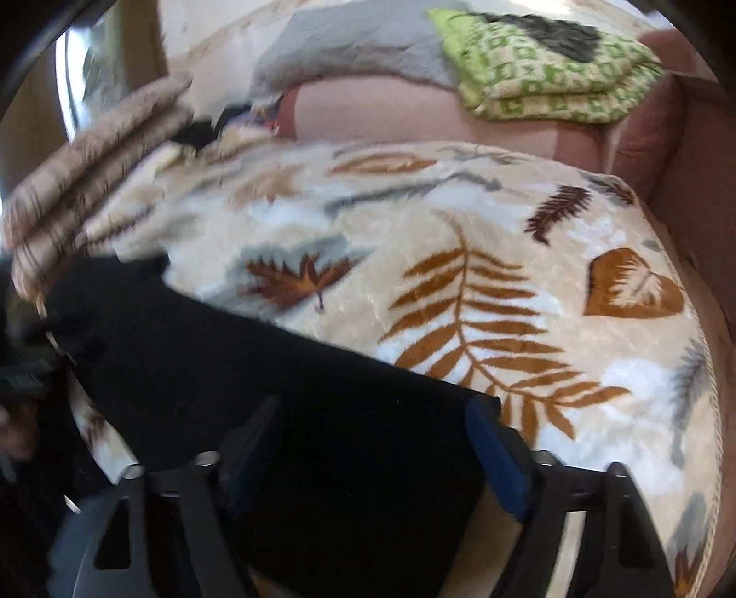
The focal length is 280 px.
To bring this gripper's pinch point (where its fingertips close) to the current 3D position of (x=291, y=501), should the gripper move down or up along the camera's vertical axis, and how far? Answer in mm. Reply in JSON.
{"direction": "down", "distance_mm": 35}

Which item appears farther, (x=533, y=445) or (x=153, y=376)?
(x=153, y=376)

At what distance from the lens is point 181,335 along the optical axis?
15.2 cm

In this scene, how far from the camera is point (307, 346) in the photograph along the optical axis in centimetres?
14.2

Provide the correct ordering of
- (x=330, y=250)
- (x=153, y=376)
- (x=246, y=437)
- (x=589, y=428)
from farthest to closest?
(x=330, y=250)
(x=153, y=376)
(x=589, y=428)
(x=246, y=437)

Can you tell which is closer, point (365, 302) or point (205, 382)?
point (205, 382)

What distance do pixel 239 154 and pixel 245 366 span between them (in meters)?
0.682

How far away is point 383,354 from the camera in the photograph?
0.485 feet

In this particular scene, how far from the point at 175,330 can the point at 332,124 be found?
0.640m

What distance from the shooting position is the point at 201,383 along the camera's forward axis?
130 mm

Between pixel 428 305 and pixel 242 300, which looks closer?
pixel 428 305

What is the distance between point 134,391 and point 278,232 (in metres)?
0.198

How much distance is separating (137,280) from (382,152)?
1.384 ft

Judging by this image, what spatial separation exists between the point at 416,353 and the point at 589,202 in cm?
36.2

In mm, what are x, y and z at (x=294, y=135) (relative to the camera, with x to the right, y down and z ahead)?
(-204, -506, 620)

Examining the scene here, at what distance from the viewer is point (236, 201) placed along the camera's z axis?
336 millimetres

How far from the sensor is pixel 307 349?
14.0cm

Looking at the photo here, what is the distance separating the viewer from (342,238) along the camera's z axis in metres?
0.245

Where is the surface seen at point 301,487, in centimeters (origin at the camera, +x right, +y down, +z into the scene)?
(-2.8, 6.7, 10.0)

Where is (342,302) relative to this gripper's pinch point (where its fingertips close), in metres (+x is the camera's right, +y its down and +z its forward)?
(-0.017, -0.049, 0.035)

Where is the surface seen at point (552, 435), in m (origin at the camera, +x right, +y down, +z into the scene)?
(0.090, 0.055, 0.111)

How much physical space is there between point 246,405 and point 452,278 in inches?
5.62

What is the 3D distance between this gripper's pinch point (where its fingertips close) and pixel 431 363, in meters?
0.040

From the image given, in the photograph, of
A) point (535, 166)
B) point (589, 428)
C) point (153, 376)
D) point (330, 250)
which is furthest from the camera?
point (535, 166)

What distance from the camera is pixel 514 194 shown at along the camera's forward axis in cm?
28.7

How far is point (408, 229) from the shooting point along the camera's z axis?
194 millimetres

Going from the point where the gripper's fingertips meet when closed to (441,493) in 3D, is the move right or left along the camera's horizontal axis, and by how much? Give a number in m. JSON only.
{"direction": "right", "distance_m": 0.028}
